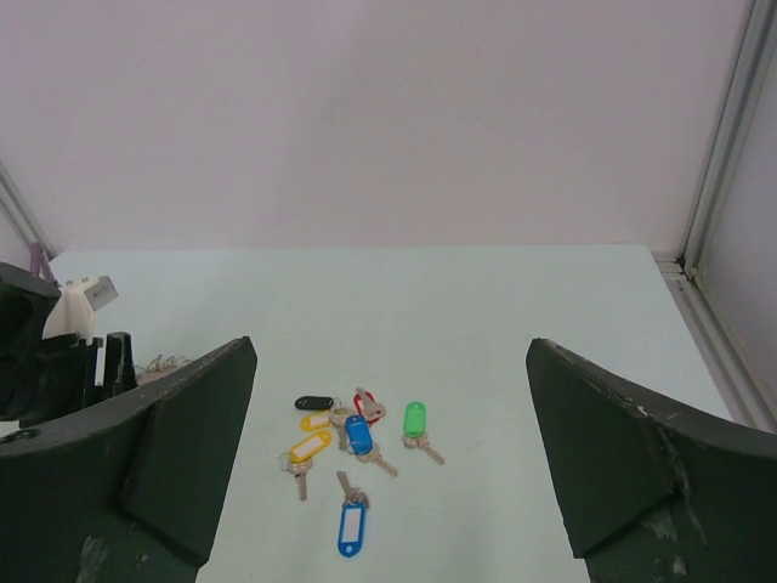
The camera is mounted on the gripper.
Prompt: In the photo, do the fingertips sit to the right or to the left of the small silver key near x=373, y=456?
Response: right

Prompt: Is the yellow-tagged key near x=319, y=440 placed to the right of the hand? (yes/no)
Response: no

